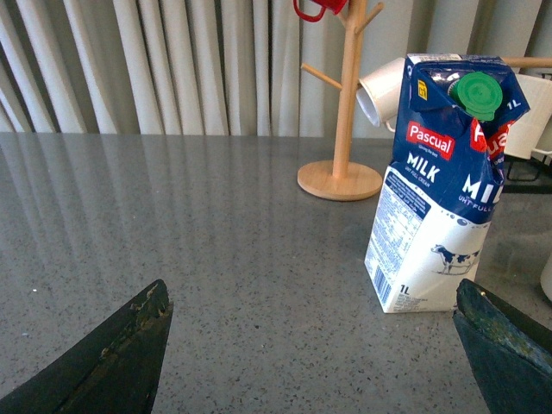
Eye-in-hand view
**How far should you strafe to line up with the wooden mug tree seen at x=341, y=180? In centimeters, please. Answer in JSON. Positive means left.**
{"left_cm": -9.0}

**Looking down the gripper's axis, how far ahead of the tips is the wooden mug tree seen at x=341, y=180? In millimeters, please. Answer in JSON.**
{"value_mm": 391}

